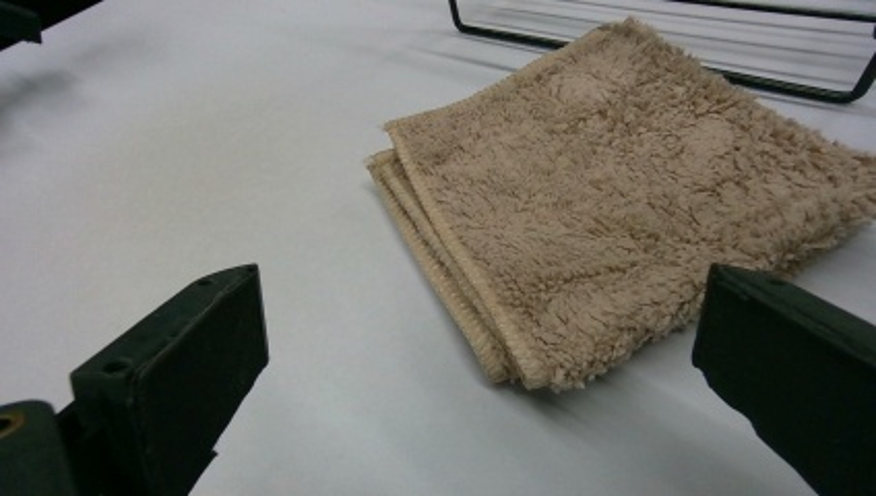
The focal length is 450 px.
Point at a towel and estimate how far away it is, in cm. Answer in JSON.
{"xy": [631, 195], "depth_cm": 15.1}
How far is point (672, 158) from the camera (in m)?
0.157
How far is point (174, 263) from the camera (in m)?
0.201
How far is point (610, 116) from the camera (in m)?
0.172
